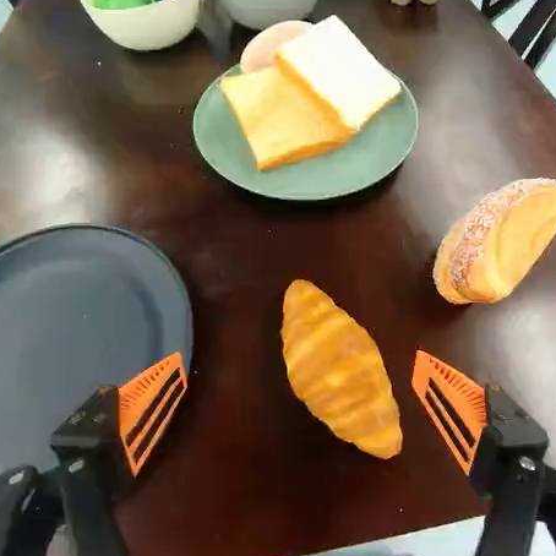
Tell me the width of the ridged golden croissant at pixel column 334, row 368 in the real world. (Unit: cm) 6.6 centimeters
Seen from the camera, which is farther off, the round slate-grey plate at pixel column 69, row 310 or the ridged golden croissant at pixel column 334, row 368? the round slate-grey plate
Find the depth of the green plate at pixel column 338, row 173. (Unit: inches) 12.3 inches
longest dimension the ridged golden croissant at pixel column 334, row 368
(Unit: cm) 11.6 centimeters
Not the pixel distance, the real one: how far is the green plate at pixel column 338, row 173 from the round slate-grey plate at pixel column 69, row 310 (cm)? 29.1 centimeters
